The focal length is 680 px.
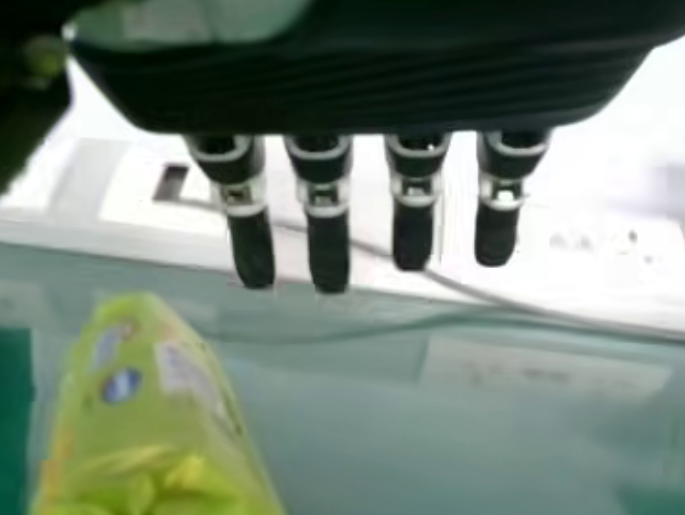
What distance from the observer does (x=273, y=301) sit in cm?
47.5

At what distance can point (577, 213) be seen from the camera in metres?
0.561

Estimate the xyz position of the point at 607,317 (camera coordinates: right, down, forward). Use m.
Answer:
(0.205, 0.045, 0.506)

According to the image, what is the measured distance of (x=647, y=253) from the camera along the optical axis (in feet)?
1.761

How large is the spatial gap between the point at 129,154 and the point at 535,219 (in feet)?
1.154

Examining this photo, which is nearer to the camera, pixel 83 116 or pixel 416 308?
pixel 416 308

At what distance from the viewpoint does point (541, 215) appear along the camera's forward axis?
1.825 feet

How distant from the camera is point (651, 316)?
505 millimetres

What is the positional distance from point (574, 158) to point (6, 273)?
47.5 cm

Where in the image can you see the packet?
(162, 497)

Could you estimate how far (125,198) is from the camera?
55.2cm

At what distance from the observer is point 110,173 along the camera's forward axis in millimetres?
567

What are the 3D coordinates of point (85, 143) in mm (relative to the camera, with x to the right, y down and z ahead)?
(-231, -104, 591)

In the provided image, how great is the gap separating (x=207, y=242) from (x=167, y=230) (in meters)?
0.034

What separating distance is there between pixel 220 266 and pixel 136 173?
118mm

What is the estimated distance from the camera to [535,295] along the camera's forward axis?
0.511 metres
